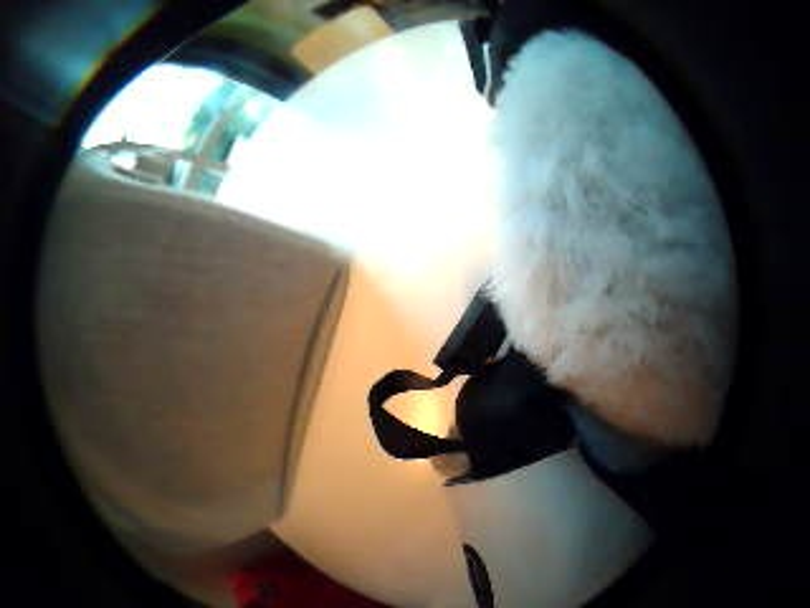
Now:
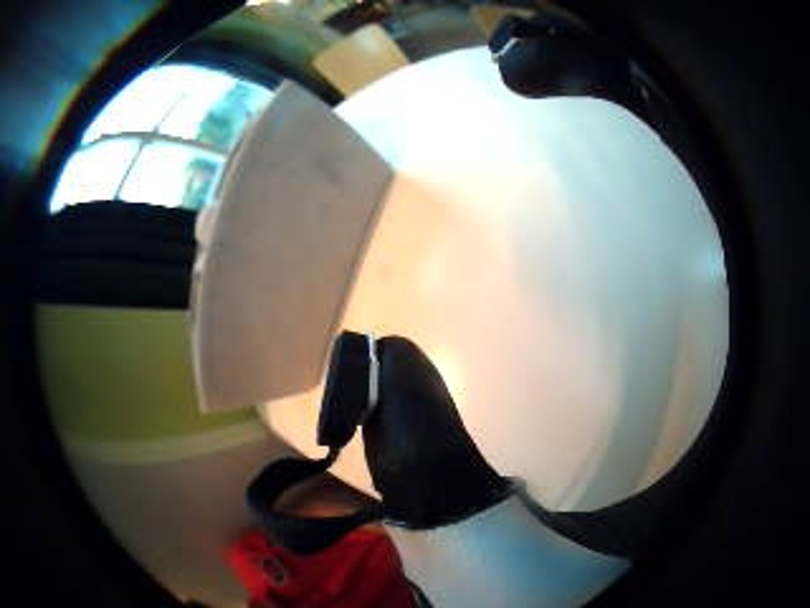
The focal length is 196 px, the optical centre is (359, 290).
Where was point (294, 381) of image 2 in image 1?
[262, 521]
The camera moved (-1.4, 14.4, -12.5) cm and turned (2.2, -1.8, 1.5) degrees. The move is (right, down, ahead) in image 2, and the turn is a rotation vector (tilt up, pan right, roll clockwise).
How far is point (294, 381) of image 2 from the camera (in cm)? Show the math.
Same point in image 1: (262, 521)
Lens distortion: too large to triangulate
Depth ≈ 22.7 cm
